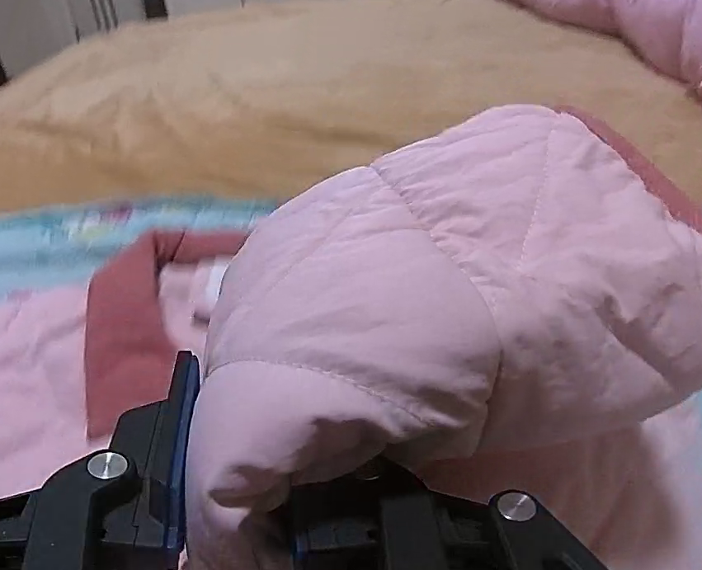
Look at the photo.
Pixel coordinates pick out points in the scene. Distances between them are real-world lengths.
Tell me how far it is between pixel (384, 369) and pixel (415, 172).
Approximately 55 millimetres
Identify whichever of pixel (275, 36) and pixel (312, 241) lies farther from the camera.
Pixel (275, 36)
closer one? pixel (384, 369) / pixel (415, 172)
Pixel (384, 369)
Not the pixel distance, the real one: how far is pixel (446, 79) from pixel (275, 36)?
Approximately 487 millimetres
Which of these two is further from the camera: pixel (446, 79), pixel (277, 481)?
Pixel (446, 79)
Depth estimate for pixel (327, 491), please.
Approximately 78 millimetres
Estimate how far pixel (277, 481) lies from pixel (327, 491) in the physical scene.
Approximately 10 millimetres
